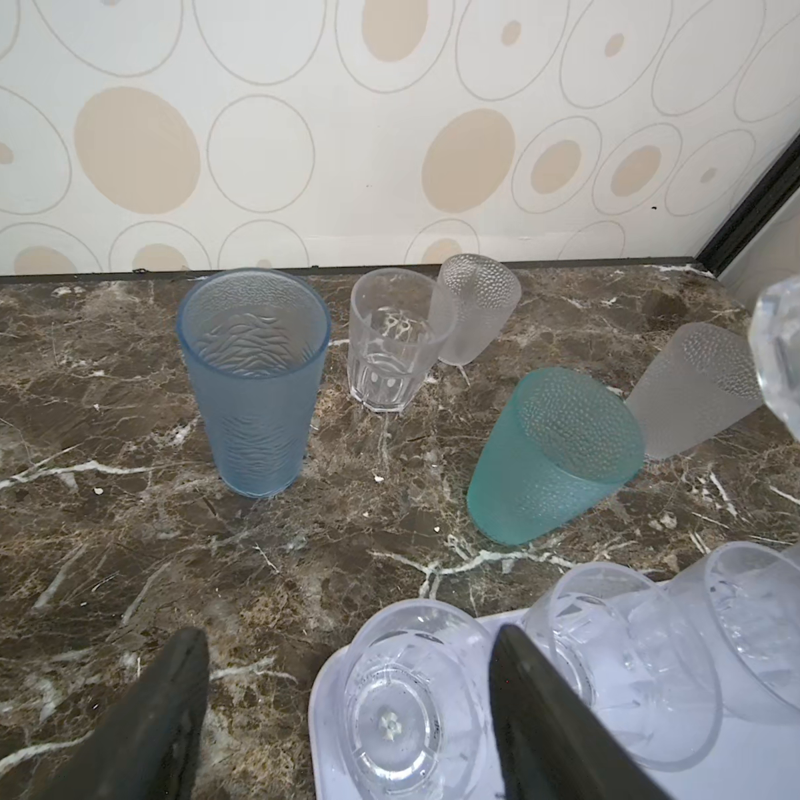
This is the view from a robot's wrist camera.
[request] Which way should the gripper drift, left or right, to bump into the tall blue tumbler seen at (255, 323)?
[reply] left
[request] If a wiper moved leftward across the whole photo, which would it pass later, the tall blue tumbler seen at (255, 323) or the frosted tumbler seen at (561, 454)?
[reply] the tall blue tumbler
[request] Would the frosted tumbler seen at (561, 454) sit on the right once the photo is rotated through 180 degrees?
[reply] no
